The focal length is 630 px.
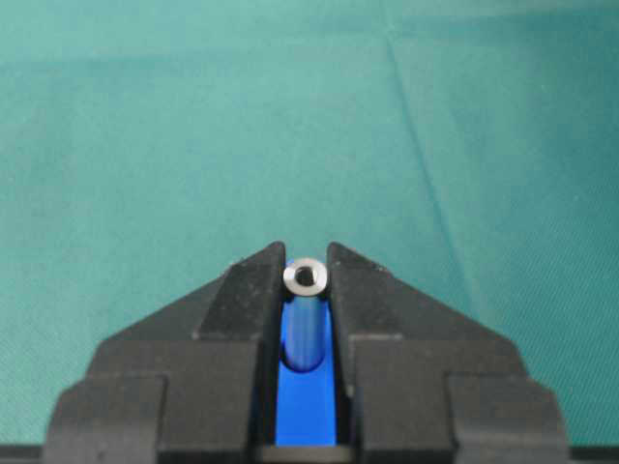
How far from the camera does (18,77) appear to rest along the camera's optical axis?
303mm

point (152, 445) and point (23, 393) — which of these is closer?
point (152, 445)

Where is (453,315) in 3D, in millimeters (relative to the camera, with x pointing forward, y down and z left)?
(106, 13, -25)

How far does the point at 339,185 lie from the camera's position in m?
0.28

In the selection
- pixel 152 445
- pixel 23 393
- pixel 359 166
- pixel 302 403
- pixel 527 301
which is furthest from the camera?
pixel 359 166

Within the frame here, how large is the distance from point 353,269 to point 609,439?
148 mm

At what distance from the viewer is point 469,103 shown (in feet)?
0.99

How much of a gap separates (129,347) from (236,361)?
0.02 metres

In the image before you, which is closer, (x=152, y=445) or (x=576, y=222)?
(x=152, y=445)

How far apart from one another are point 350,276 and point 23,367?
157 mm

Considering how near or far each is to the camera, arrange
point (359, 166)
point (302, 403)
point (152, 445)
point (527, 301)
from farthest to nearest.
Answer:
point (359, 166), point (527, 301), point (302, 403), point (152, 445)

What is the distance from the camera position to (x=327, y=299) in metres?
0.14

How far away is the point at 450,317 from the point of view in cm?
10.5

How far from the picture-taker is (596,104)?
305mm

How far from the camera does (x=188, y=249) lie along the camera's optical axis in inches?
10.11

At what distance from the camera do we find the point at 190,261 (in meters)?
0.25

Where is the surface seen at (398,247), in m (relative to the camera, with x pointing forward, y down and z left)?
(0.260, 0.003, -0.039)

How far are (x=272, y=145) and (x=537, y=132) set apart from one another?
0.12 metres

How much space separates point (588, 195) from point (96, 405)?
0.25 meters

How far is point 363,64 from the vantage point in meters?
0.32

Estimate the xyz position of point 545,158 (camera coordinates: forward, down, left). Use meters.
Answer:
(0.287, -0.038, -0.109)

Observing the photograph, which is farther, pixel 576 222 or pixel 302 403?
pixel 576 222

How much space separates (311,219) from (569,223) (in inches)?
4.33
